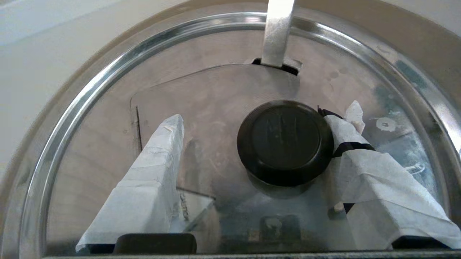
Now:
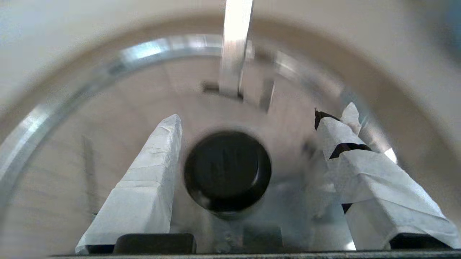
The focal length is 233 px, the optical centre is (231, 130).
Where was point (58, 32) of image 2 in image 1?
[107, 12]
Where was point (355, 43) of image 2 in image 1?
[428, 13]
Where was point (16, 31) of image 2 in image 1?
[69, 14]
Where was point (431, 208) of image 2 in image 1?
on the gripper
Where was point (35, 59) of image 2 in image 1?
[87, 40]
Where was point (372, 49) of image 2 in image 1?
[449, 19]
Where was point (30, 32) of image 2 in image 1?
[81, 13]
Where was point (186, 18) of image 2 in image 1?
out of view
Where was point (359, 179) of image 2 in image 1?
on the gripper
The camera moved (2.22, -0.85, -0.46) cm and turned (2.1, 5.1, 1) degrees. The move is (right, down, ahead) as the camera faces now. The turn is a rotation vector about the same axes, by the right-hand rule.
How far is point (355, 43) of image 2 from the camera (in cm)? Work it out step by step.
Same point in image 1: (428, 13)
Lens distortion: small
Without the rotation = (428, 13) rotated by (-2.1, -5.1, -1) degrees = (390, 28)
Parallax in x = 390 - 355 = 35 px
Pixels from centre = 390 - 231 = 159 px
Depth = (focal length * move right - pixels from centre * move ahead) / parallax = (233 * 2.22 - 159 * (-0.46)) / 35 = (517.26 - (-73.14)) / 35 = 590.4 / 35 = 16.9 cm
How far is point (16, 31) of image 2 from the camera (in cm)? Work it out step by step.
Same point in image 1: (69, 14)
Lens distortion: small
Without the rotation = (69, 14) rotated by (-2.1, -5.1, -1) degrees = (37, 20)
Parallax in x = 37 - 16 = 21 px
Pixels from centre = 37 - 231 = -194 px
Depth = (focal length * move right - pixels from centre * move ahead) / parallax = (233 * 2.22 - (-194) * (-0.46)) / 21 = (517.26 - 89.24) / 21 = 428.02 / 21 = 20.4 cm
